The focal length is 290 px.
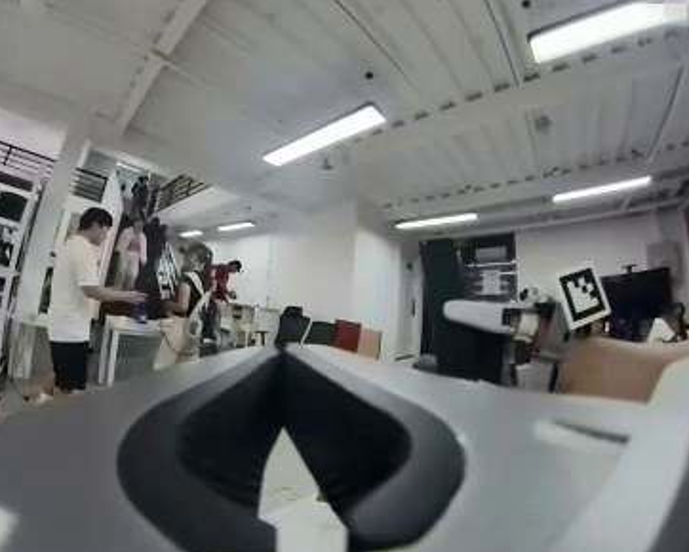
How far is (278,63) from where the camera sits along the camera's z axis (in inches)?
66.47

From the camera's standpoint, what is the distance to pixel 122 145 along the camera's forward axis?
2.327 meters

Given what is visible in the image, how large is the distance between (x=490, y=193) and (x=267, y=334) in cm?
374.8

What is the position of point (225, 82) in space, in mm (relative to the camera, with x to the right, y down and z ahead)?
(-915, -1560, 1836)

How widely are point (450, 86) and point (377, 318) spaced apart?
3486mm

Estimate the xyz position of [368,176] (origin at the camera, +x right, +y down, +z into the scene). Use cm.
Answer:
(34.4, -127.8, 363.4)

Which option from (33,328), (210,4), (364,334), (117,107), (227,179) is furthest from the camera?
(364,334)

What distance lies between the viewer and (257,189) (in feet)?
12.265

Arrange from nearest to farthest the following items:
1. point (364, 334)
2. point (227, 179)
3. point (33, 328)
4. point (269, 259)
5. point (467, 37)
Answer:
1. point (467, 37)
2. point (33, 328)
3. point (227, 179)
4. point (364, 334)
5. point (269, 259)

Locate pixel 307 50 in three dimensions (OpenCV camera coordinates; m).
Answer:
(-0.183, -1.532, 1.579)

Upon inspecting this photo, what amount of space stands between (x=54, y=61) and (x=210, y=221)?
3.874 meters

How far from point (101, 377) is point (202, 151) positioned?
2880 millimetres

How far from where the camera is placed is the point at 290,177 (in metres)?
3.408

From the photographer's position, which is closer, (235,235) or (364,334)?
(364,334)

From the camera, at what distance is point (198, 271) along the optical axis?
221.9 cm

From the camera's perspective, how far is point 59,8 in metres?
0.738

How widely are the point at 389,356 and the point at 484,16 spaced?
4.681 meters

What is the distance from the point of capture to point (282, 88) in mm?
1963

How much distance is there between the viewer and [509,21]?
51.45 inches

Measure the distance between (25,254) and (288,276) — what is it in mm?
3633

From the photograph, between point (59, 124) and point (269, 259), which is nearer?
point (59, 124)

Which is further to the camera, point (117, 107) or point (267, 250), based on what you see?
point (267, 250)

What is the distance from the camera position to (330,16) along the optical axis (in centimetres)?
130.2
